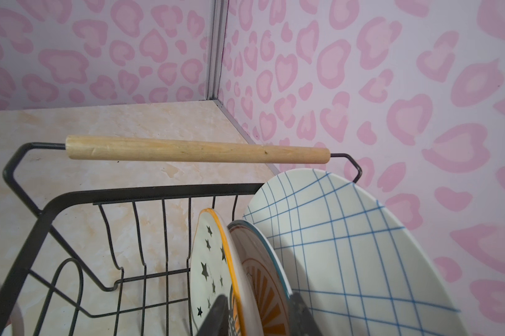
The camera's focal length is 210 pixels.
### Q: Based on the wrist camera image, which vertical direction must the end effector shift to point directly at the light wooden bar handle located at (x=196, y=152)?
(A) down (B) up
B

### how far forward must the claw go to be level with the light wooden bar handle located at (x=196, y=152)
(A) 20 cm (B) 12 cm
B

### Which way, and how far, should the hand shift sideways to be centered on the light wooden bar handle located at (x=196, y=152)?
(A) right 5 cm (B) left 5 cm
B

